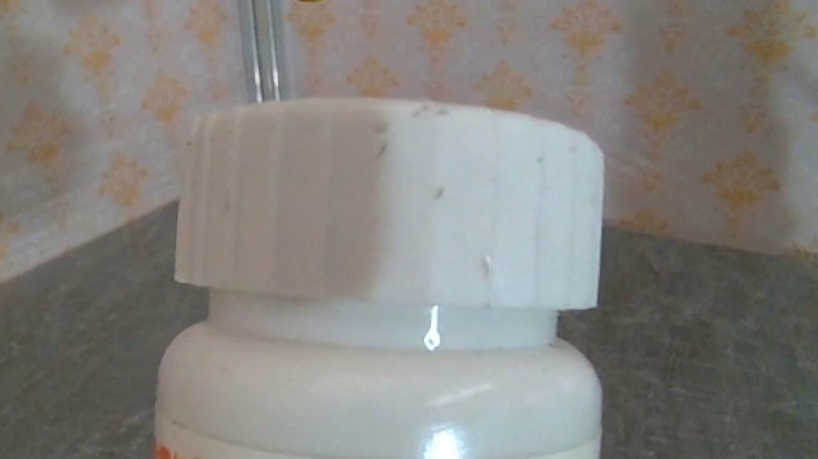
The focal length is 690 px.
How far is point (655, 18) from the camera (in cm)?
57.0
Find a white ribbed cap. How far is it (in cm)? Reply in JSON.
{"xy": [370, 201], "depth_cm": 5.1}
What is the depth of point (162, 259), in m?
0.573
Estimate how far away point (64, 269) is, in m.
0.563
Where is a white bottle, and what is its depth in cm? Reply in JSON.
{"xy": [380, 417], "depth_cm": 5.1}
